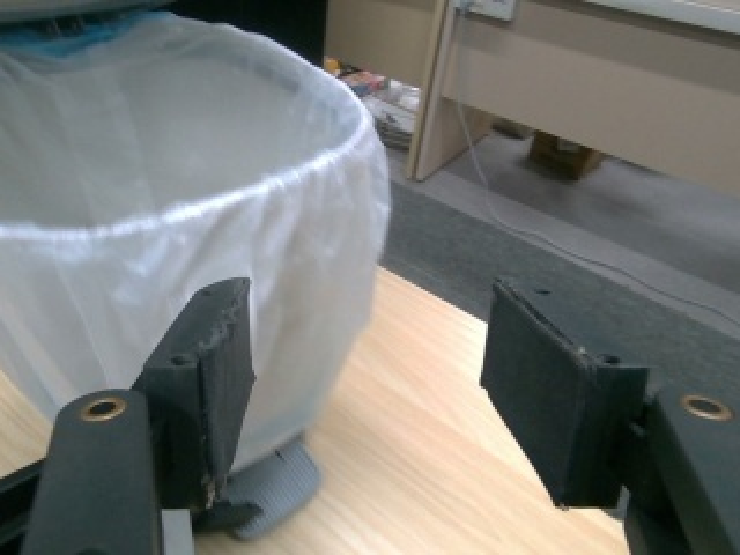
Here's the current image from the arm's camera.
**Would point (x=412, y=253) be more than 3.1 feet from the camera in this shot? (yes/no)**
yes

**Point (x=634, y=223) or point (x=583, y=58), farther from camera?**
point (x=634, y=223)

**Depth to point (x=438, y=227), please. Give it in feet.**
5.3 feet

